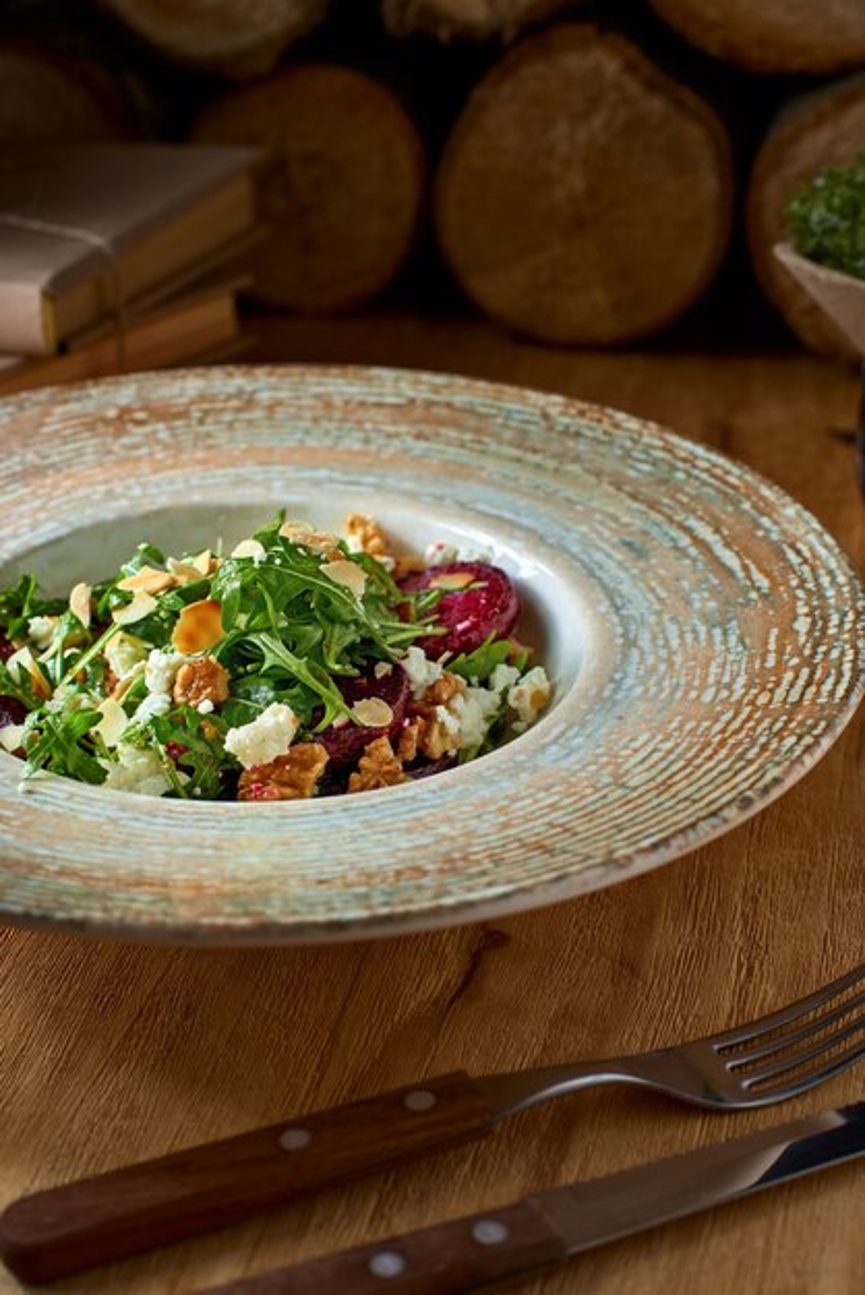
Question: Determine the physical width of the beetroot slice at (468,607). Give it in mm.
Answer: 28 millimetres.

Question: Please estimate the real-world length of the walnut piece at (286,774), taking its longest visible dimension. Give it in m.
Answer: 0.022 metres.

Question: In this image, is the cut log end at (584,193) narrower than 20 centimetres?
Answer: Yes.

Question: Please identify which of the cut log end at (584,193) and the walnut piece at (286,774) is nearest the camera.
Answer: The walnut piece.

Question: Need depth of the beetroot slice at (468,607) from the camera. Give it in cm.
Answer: 68.3 centimetres.

